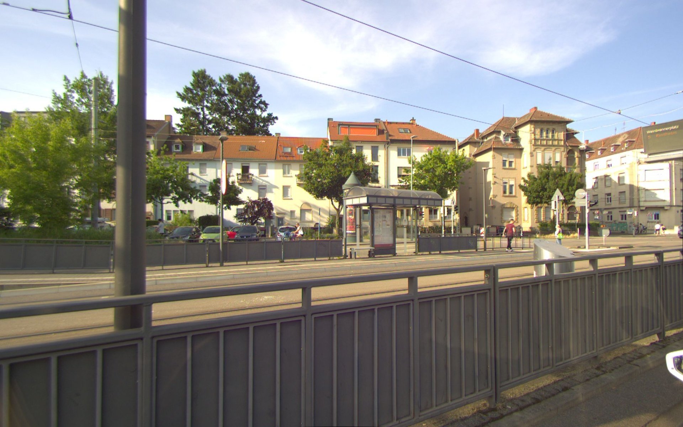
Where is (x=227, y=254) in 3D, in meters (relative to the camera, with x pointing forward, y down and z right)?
(12.99, 1.37, -4.32)

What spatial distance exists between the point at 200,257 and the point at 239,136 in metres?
42.0

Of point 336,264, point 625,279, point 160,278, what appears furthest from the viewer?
point 336,264

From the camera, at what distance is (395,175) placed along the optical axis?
49791 millimetres

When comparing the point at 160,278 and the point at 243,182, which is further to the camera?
the point at 243,182

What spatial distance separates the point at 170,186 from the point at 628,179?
73.6 metres

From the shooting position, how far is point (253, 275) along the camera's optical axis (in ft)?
33.9

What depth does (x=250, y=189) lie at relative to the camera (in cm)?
4768

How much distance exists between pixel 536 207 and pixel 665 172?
96.3 ft

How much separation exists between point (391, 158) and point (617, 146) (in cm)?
4724

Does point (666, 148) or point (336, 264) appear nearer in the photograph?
point (666, 148)

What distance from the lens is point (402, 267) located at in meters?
12.6

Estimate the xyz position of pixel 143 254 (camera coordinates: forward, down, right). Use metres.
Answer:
(11.64, 1.23, -6.65)

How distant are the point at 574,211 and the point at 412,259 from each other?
39043 mm

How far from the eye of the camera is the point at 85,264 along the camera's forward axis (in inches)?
424

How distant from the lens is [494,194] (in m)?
51.5

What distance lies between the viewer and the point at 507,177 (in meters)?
51.7

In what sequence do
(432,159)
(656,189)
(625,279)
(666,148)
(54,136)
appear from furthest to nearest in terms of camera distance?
(656,189) > (432,159) > (54,136) > (666,148) > (625,279)

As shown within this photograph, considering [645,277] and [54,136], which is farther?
[54,136]

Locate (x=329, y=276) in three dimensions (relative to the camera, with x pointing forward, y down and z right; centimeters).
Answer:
(1019, 169, -43)

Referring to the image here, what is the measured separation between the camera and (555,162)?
41.8 meters

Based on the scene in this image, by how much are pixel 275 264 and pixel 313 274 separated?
152 centimetres

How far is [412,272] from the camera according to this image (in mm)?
11091
